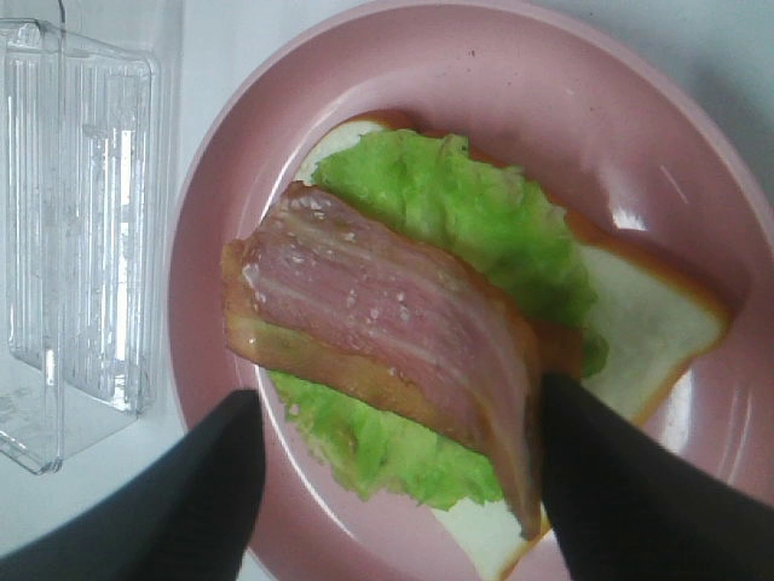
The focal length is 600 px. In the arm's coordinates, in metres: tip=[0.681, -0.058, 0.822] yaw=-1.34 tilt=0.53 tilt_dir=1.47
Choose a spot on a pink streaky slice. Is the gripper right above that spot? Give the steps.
Pink streaky slice: at (388, 321)
Spot straight below the gripper: (509, 320)
Offset right in the image: about -0.027 m
Offset up in the image: about 0.003 m
Image right, in the arm's axes = (cos(yaw), sin(yaw)) = (cos(-1.34), sin(-1.34)) = (0.229, -0.973)
Image up, in the arm's axes = (-sin(yaw), cos(yaw)) = (0.973, 0.229)
Move = offset right * image right + offset up * image up = -0.027 * (0.229, -0.973) + 0.003 * (0.973, 0.229) = (-0.003, 0.027) m
Target = tip + move = (0.681, -0.058) + (-0.003, 0.027) = (0.678, -0.031) m
Distance to move = sqrt((-0.003)^2 + 0.027^2) = 0.027 m
Lined up (within 0.02 m)? 0.027 >= 0.02, so no
